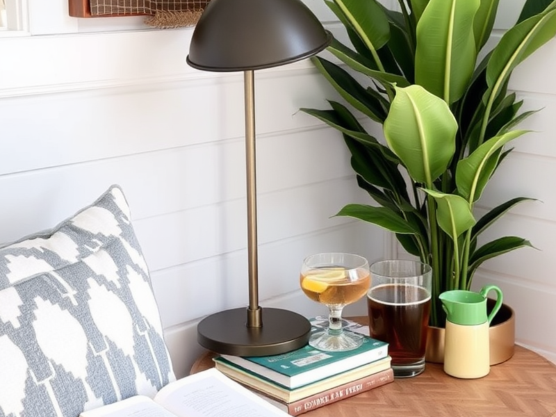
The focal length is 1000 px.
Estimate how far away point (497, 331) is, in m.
2.035
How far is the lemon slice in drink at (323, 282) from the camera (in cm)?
187.5
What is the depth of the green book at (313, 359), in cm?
182.8
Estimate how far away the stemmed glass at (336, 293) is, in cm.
189.5
